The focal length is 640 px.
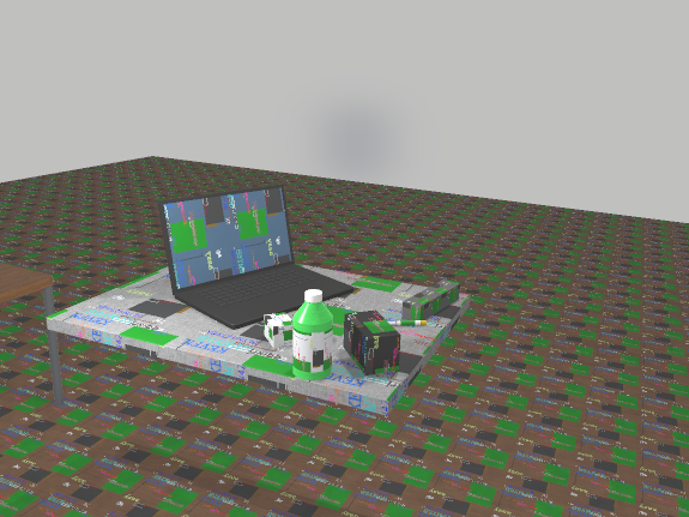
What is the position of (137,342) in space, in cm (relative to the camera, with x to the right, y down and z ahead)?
(-39.1, 15.8, 125.0)

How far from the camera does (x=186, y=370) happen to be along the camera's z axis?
254.9 centimetres

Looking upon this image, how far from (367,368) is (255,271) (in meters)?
0.551

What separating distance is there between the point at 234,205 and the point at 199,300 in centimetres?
25.6

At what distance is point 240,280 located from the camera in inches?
60.27

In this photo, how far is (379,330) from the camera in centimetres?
113.6

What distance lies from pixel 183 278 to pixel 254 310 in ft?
0.658

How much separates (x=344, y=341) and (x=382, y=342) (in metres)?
0.123

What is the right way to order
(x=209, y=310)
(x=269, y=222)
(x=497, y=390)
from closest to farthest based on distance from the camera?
1. (x=209, y=310)
2. (x=269, y=222)
3. (x=497, y=390)

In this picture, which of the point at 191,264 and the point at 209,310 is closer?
the point at 209,310

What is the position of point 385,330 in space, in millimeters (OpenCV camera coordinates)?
(72, 127, 1137)

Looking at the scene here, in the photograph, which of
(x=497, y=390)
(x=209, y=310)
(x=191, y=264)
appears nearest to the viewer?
(x=209, y=310)

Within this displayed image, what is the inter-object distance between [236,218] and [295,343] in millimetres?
529

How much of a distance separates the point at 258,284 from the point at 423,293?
0.386m

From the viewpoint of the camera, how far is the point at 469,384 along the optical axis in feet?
8.123

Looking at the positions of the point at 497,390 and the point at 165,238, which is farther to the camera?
the point at 497,390

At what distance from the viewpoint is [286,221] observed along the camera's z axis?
5.389 feet

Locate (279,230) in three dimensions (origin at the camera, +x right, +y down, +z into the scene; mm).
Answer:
(-162, -69, 1627)

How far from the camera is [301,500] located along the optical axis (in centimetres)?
183.0

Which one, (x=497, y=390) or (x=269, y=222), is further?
(x=497, y=390)

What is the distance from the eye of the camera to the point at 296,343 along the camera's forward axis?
1098mm

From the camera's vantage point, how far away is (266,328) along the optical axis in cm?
125.1

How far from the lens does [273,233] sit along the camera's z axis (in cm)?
161.5
